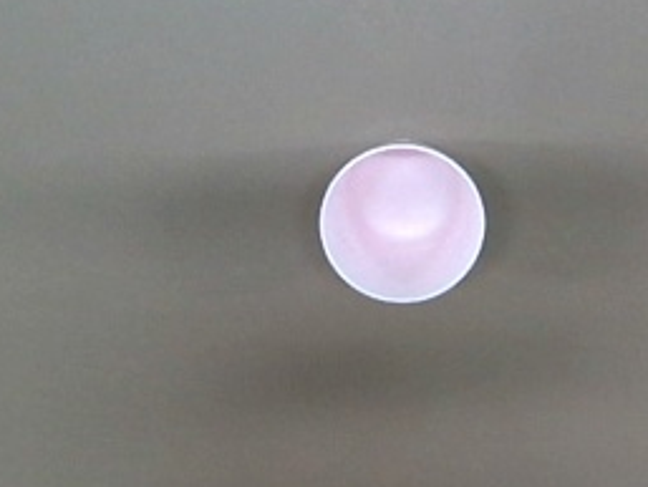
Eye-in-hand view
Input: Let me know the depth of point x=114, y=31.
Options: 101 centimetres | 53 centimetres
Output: 53 centimetres
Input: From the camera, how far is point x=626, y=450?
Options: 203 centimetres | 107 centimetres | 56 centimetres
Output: 56 centimetres
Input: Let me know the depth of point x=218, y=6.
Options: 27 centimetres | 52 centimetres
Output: 52 centimetres
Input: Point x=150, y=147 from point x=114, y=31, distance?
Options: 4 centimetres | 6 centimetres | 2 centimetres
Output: 6 centimetres
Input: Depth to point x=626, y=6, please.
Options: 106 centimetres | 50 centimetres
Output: 50 centimetres
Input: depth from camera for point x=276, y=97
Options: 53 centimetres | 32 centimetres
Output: 53 centimetres
